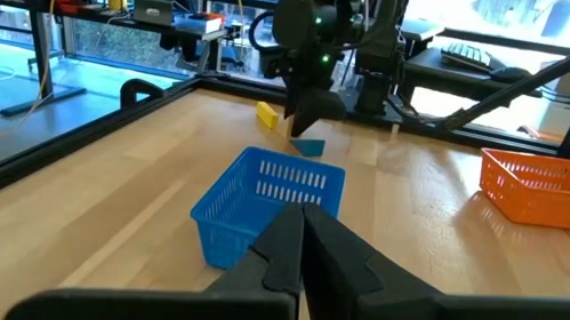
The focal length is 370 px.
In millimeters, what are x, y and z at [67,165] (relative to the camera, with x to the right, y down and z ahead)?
(-269, 6, 442)

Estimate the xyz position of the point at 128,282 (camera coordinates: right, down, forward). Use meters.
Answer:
(-0.131, 0.102, 0.302)

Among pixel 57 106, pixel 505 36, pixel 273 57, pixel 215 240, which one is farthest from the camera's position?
pixel 505 36

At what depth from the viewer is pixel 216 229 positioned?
0.303 metres

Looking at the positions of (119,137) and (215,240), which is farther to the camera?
(119,137)

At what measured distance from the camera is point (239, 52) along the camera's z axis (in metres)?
3.261

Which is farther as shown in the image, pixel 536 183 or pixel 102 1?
pixel 102 1

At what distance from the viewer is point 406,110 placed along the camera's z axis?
76.9 centimetres

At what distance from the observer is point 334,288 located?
0.070 meters

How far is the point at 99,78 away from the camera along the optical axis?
3593 millimetres

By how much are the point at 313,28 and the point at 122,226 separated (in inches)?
12.23

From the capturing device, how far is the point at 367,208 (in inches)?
18.32

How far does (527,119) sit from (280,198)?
3.360 m

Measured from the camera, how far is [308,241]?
3.36 inches

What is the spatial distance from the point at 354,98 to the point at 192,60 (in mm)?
2364

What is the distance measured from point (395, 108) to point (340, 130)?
0.132 metres

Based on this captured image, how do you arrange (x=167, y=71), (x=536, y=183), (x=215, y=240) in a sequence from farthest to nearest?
1. (x=167, y=71)
2. (x=536, y=183)
3. (x=215, y=240)

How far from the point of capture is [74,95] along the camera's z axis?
3.123 m

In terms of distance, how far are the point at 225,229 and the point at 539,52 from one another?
3854 millimetres

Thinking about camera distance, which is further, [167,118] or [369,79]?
[369,79]

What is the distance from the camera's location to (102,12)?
208.9cm

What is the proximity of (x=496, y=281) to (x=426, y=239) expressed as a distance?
77 millimetres

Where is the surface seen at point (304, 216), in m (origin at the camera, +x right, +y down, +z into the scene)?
(0.005, 0.014, 0.093)
